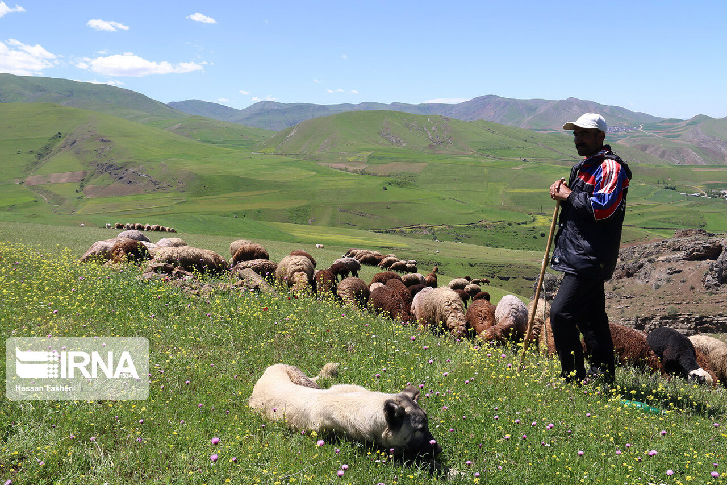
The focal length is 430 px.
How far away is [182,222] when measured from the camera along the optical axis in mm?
45000

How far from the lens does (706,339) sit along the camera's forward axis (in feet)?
34.5

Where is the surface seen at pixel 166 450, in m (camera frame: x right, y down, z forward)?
(-1.86, 1.96, 4.08)

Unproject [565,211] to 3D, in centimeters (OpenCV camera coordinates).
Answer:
(300, -46, 642)

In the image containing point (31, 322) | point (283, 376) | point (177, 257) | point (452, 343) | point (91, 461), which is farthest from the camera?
point (177, 257)

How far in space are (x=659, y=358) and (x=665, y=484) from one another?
20.0 ft

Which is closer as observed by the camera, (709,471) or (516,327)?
(709,471)

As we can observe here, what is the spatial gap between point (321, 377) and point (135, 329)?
11.7 feet

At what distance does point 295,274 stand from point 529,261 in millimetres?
53213

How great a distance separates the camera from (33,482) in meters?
3.54

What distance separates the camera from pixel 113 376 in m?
5.54

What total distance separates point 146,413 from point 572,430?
189 inches

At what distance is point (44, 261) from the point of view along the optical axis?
11.9 meters

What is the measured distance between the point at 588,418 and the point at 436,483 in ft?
8.12

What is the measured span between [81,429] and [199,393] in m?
1.32

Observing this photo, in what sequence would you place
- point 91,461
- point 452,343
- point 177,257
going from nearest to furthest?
point 91,461, point 452,343, point 177,257

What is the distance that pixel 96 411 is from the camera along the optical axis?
4.54 meters

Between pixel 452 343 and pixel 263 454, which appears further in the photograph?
pixel 452 343

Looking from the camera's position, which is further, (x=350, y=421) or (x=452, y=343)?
(x=452, y=343)

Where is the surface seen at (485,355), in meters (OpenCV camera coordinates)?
(2.06, 1.90, 7.32)

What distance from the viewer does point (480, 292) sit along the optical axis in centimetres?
1725

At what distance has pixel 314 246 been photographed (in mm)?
33312

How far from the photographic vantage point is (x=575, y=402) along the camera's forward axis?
18.8ft
